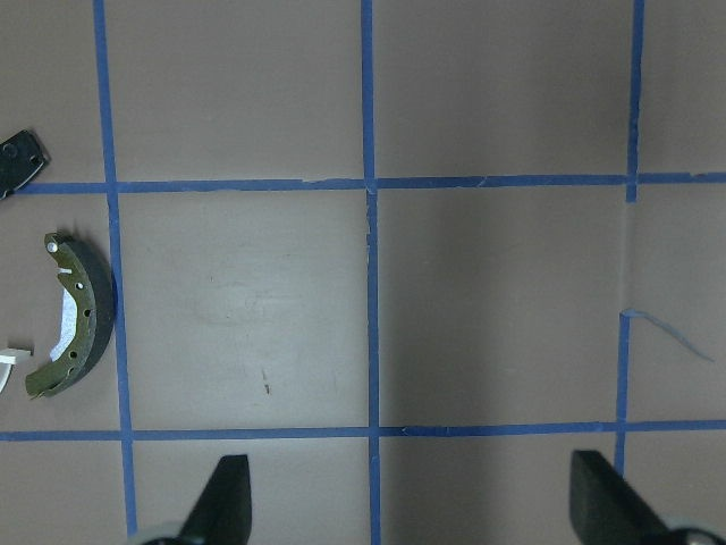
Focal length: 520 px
depth from camera for point (526, 107) Answer: Point (526, 107) sits 0.481 m from the camera.
Need depth of point (217, 126) from the camera. Answer: The camera sees point (217, 126) at a depth of 0.481 m.
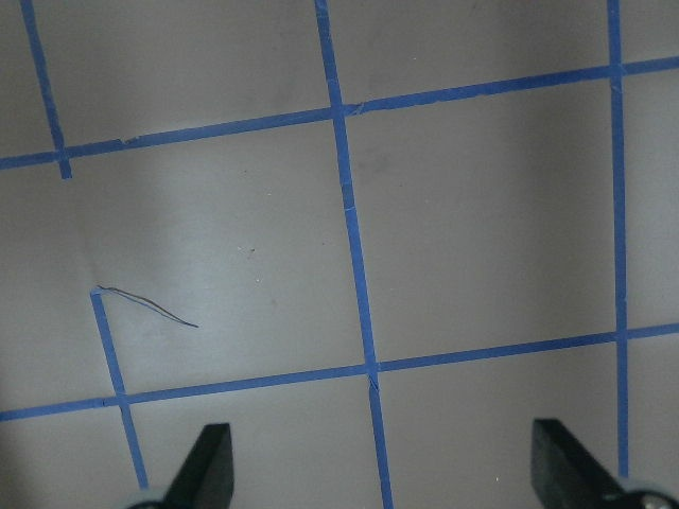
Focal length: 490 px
depth from camera for point (191, 493) Answer: Point (191, 493) sits 0.109 m from the camera.
Need depth of point (572, 414) from the camera. Answer: The camera sees point (572, 414) at a depth of 0.482 m.
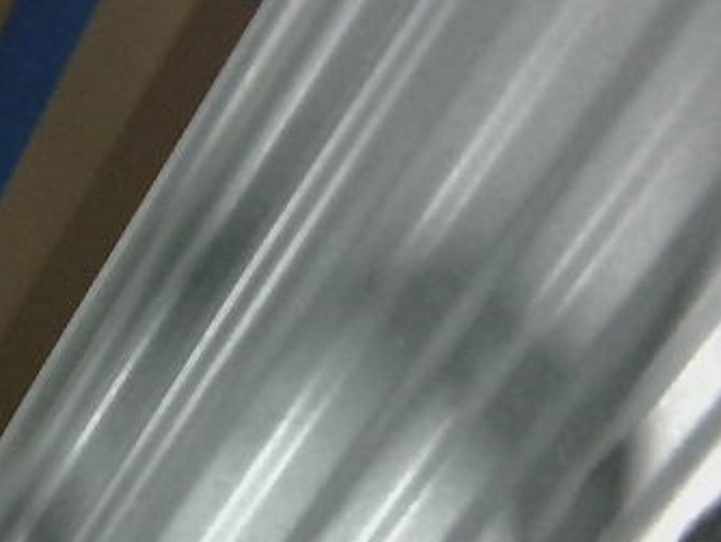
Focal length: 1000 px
depth from camera for point (478, 439) Answer: Point (478, 439) sits 0.144 m from the camera.
Need depth of point (91, 33) from the camera. Answer: The camera sees point (91, 33) at a depth of 0.132 m.
